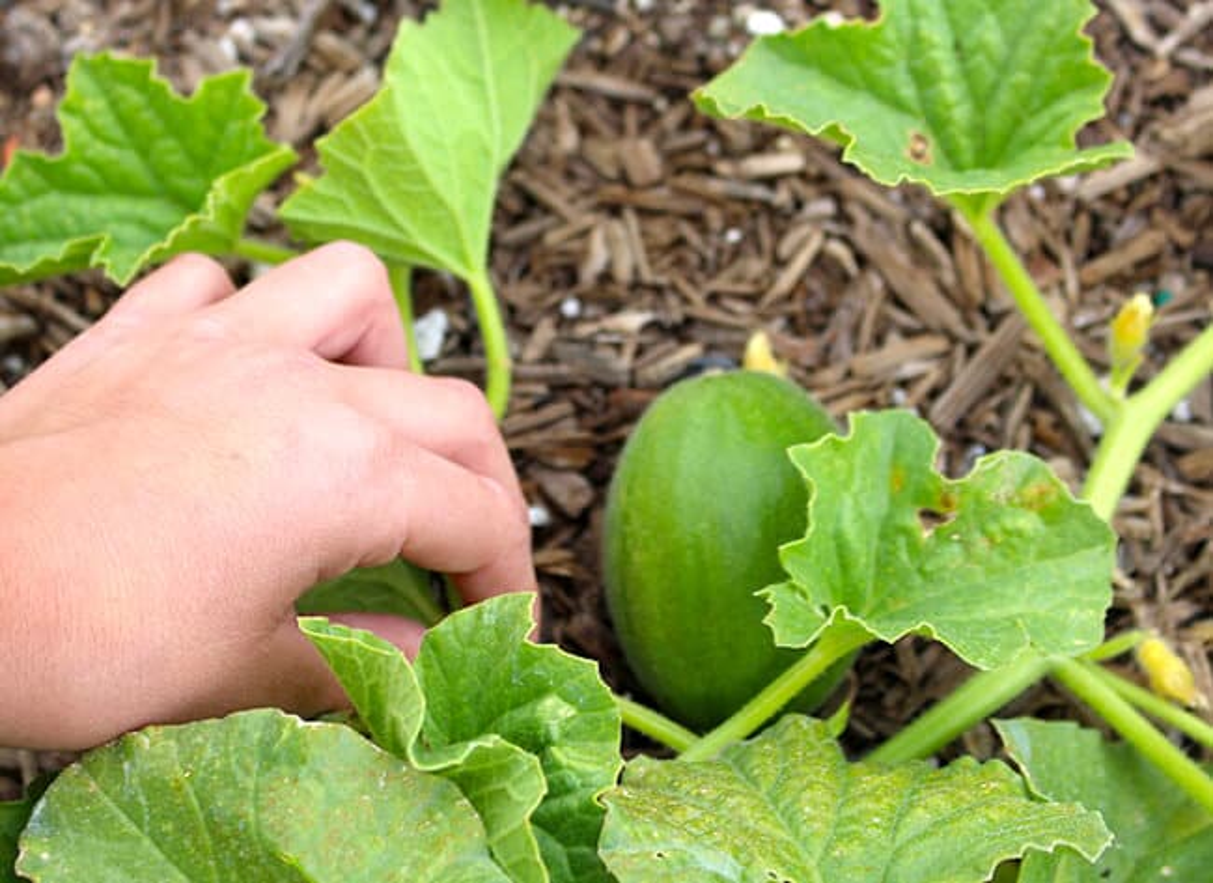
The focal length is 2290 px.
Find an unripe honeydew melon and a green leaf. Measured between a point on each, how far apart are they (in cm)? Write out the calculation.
Unripe honeydew melon: pixel (704, 536), depth ~ 54.3 cm
Green leaf: pixel (950, 564), depth ~ 52.2 cm
Gap across the image ~ 5.6 cm
Depth gap = 54.3 - 52.2 = 2.1 cm
Distance = sqrt(gap across the image**2 + depth gap**2) = sqrt(5.6**2 + 2.1**2) = 6.0 cm
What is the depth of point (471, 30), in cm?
60.9
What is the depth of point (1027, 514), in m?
0.523
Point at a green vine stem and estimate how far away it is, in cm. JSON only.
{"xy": [1040, 316], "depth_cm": 57.5}
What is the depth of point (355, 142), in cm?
57.5
